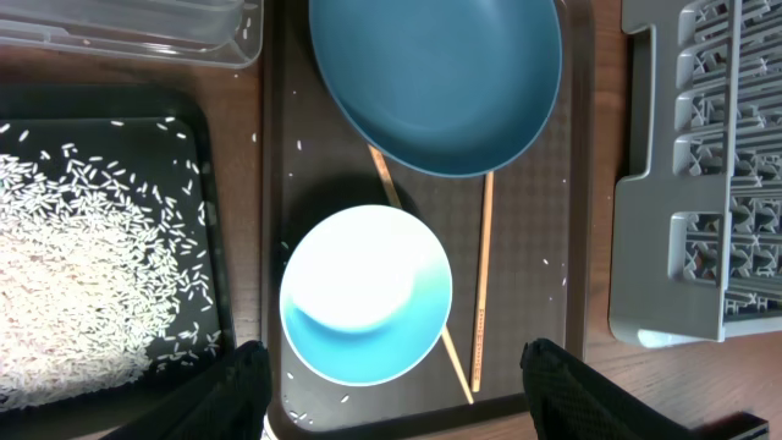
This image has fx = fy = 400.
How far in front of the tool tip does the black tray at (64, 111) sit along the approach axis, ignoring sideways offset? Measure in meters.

0.165 meters

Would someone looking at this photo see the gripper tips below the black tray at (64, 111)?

yes

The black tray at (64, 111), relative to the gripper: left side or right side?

left

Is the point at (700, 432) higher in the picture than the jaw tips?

no

